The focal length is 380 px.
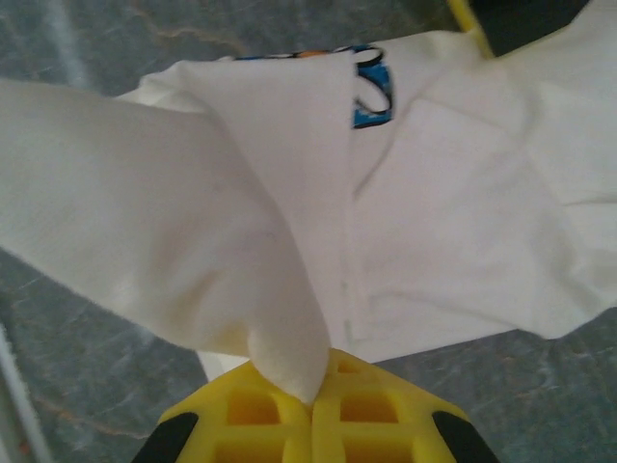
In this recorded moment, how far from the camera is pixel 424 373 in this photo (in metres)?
0.251

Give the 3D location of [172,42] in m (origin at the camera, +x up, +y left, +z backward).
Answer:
(0.099, 0.075, -0.199)

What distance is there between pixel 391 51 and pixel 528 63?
8.6 centimetres

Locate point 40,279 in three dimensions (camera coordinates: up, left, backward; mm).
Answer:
(-29, 155, -213)

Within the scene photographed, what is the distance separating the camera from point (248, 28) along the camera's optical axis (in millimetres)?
202

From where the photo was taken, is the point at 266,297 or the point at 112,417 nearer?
the point at 266,297

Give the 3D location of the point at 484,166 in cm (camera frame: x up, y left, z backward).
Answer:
(3.8, -10.6, -23.1)

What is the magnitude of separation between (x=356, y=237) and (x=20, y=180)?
0.189m

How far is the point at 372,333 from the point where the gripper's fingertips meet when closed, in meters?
0.156

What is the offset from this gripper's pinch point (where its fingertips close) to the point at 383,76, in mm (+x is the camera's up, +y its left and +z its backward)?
(117, -38, -109)

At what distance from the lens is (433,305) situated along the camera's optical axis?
243 mm

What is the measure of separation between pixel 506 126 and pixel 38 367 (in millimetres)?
316

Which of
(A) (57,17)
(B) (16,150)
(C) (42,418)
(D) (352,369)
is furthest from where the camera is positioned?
(C) (42,418)

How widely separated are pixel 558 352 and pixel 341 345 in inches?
6.13

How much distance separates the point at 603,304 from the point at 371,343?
0.165m

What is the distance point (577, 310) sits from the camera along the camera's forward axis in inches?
10.11

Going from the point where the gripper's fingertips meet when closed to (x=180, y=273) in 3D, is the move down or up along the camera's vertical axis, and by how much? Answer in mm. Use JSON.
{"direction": "up", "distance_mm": 28}

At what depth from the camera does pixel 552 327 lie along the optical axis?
257mm

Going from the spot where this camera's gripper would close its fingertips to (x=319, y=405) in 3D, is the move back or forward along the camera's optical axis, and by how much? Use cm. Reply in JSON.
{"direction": "back", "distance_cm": 2.8}

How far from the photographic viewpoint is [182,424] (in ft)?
0.198

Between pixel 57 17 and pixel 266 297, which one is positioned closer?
pixel 266 297

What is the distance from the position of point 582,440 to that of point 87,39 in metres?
0.416

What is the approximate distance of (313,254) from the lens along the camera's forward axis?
0.216 metres

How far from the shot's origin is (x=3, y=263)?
209mm

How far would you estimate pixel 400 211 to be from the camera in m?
0.230

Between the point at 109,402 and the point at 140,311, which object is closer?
the point at 140,311

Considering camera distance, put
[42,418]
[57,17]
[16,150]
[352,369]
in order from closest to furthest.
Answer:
1. [16,150]
2. [352,369]
3. [57,17]
4. [42,418]
